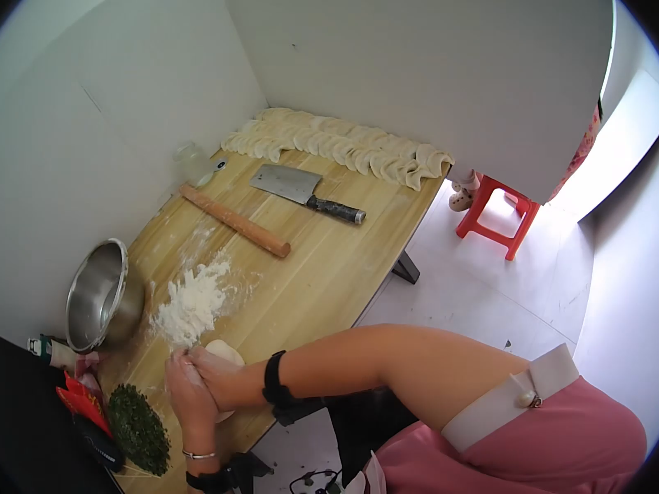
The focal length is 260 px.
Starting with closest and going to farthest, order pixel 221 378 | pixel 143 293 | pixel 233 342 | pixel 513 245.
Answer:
pixel 221 378
pixel 233 342
pixel 143 293
pixel 513 245

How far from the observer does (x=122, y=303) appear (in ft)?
1.329

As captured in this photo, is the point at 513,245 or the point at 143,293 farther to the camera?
the point at 513,245

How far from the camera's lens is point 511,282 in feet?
3.263

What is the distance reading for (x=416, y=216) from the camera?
448 mm

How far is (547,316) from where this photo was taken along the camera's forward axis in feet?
2.771

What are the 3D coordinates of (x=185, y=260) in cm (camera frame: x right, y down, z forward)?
(-31.5, 3.0, 49.3)

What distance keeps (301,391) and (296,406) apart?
0.204 ft

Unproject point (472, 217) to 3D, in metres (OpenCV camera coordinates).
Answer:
(0.655, -0.132, 1.023)

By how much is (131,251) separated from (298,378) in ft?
1.964

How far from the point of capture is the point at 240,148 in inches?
24.69

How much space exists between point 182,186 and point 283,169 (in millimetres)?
290

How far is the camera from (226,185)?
0.578 m

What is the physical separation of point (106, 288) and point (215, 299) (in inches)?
14.61

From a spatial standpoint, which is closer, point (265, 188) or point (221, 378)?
point (221, 378)

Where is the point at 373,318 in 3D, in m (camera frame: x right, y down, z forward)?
(0.191, 0.307, 1.050)

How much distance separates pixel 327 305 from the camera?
39.2cm

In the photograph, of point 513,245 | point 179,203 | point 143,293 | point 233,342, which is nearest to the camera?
point 233,342

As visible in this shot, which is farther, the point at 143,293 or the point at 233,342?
the point at 143,293

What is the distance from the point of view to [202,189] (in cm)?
58.9

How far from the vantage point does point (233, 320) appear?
0.410 metres

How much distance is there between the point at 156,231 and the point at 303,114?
50.7 centimetres

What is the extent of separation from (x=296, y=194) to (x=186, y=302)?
0.308 m
